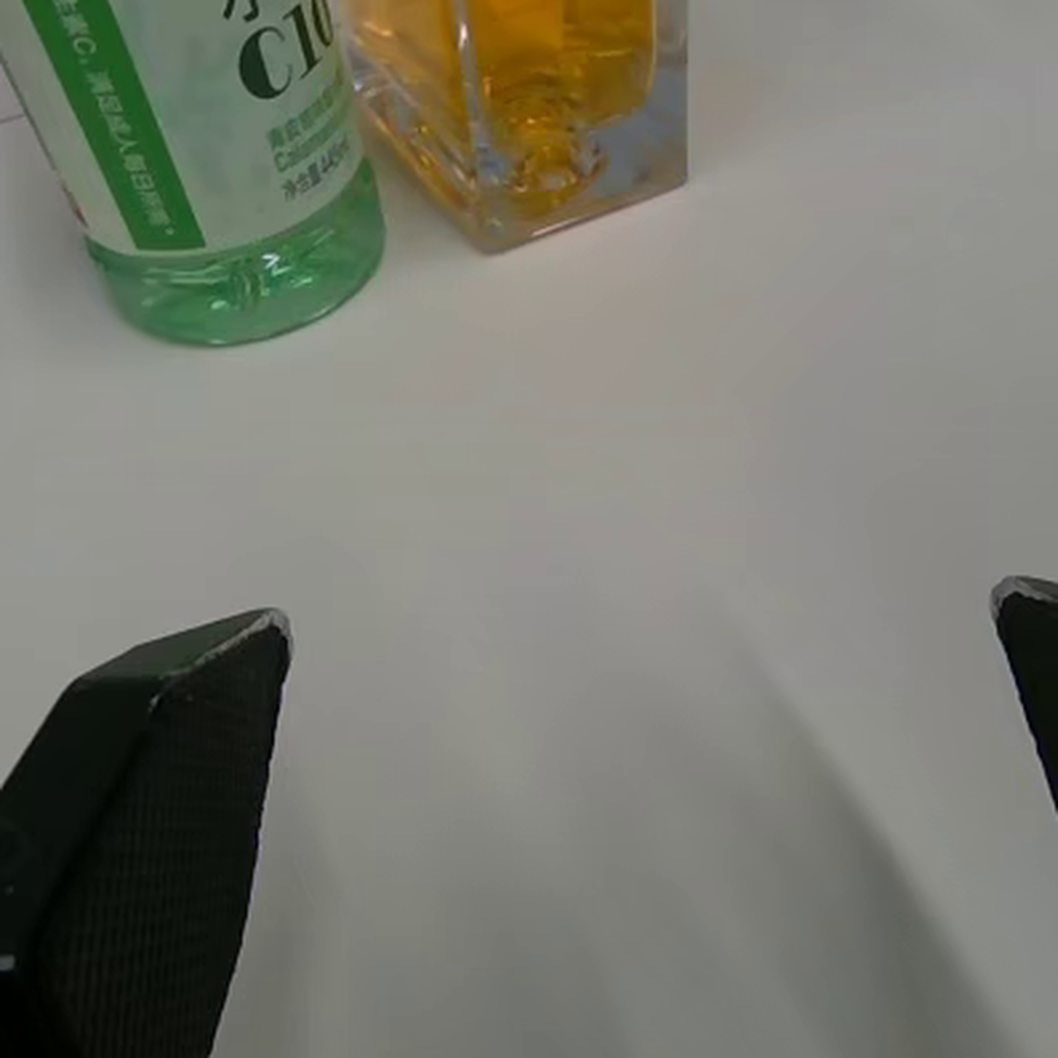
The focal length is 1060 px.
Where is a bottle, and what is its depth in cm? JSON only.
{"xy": [158, 25], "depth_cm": 17.0}
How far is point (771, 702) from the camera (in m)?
0.147
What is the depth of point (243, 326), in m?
0.212
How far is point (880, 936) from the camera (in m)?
0.124
